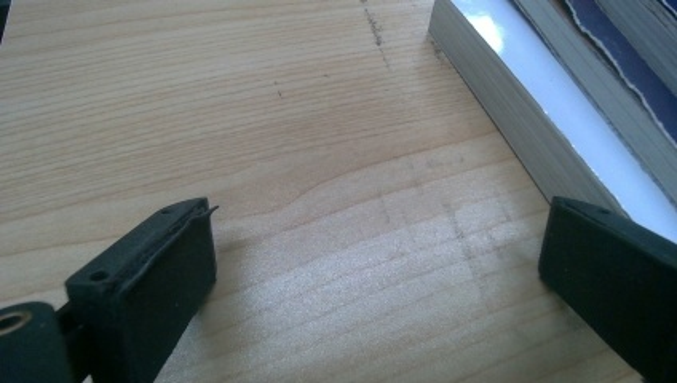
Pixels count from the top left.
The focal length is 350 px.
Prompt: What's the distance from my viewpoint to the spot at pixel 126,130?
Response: about 122mm

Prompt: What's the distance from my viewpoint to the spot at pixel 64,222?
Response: about 106mm

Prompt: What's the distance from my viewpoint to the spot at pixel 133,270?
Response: about 62mm

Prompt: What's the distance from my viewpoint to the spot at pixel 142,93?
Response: about 129mm

